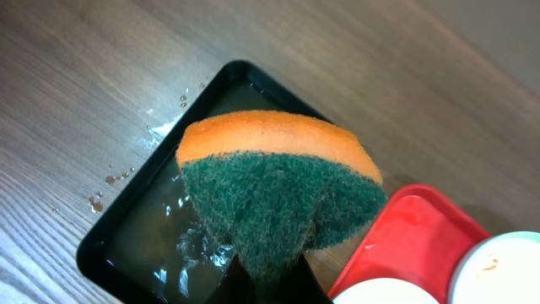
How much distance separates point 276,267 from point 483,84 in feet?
1.533

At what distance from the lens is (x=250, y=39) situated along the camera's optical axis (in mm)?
354

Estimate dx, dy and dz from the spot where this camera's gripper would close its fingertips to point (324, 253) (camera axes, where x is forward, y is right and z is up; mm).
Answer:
(231, 65, -87)

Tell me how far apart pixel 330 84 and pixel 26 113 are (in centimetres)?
35.9

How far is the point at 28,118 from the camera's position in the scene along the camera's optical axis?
0.302 meters

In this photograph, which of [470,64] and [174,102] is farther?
[470,64]

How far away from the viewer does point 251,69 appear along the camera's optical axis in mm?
317

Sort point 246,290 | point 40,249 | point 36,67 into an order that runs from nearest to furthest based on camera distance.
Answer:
1. point 246,290
2. point 40,249
3. point 36,67

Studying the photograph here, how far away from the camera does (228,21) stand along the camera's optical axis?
35.4 cm

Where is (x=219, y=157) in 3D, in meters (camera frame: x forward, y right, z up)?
(0.067, -0.012, -0.001)

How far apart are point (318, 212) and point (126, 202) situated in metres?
0.273

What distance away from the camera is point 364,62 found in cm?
37.3

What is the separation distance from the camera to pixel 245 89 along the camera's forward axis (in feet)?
1.104

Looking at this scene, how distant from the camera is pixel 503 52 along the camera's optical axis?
15.74 inches

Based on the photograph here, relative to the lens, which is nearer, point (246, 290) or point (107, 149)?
point (246, 290)

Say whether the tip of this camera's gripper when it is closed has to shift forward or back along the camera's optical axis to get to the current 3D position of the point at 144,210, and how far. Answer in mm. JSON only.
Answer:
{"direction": "forward", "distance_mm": 205}

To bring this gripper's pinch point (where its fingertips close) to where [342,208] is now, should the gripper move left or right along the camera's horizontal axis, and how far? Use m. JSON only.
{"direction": "right", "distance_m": 0.021}

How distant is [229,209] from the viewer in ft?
0.233

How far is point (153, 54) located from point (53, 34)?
11.5 cm

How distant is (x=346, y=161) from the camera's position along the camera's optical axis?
0.075m

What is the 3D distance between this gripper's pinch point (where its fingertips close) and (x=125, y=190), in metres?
0.231

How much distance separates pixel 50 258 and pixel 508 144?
59.3 cm

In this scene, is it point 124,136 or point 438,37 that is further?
point 438,37

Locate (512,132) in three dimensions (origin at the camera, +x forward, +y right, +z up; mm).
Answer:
(391, 349, 30)

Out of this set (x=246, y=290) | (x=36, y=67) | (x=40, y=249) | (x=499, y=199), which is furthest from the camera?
(x=499, y=199)

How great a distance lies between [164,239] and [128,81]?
18.9 centimetres

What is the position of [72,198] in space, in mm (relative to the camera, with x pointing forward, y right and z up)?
(295, -216, -50)
